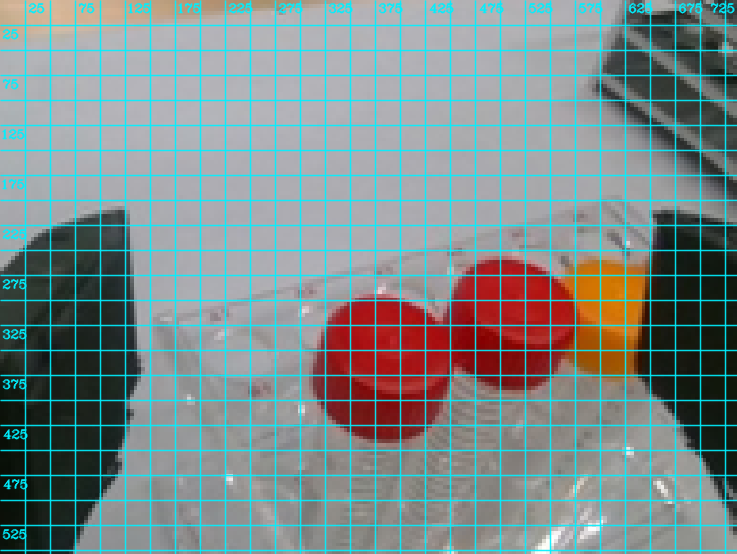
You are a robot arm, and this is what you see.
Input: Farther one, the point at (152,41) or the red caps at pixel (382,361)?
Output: The farther one is the point at (152,41).
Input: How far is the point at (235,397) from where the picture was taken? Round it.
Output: Roughly 18 centimeters from the viewpoint.
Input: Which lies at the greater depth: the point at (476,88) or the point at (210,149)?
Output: That would be the point at (476,88).
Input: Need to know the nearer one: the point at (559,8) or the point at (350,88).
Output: It's the point at (350,88).
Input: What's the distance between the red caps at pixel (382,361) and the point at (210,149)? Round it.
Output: ~26 centimeters
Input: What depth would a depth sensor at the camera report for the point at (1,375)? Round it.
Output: It's about 6 centimeters away.
